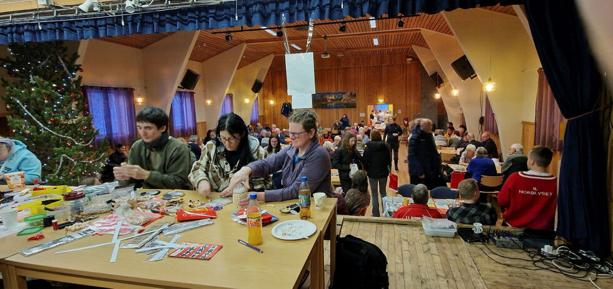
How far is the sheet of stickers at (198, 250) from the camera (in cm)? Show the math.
Edge pixels: (168, 256), (222, 246)
Real size ≈ 25.0 cm
Apparent size = sqrt((222 - 168)^2 + (256 - 246)^2) = 55 px
Focal length ≈ 300 px
Distance = focal length * real size / apparent size = 300 * 25.0 / 55 = 136.4 cm
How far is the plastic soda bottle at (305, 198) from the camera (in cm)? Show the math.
Edge pixels: (304, 176), (304, 219)
Real size ≈ 24.2 cm
Apparent size = 219 - 176 = 43 px
Distance = focal length * real size / apparent size = 300 * 24.2 / 43 = 168.8 cm
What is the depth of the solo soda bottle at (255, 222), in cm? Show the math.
Edge pixels: (253, 192), (255, 246)
Real size ≈ 25.0 cm
Apparent size = sqrt((255 - 253)^2 + (246 - 192)^2) = 54 px
Distance = focal length * real size / apparent size = 300 * 25.0 / 54 = 138.9 cm
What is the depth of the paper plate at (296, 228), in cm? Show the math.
Edge pixels: (271, 229), (317, 229)
Real size ≈ 23.4 cm
Apparent size = 317 - 271 = 46 px
Distance = focal length * real size / apparent size = 300 * 23.4 / 46 = 152.6 cm
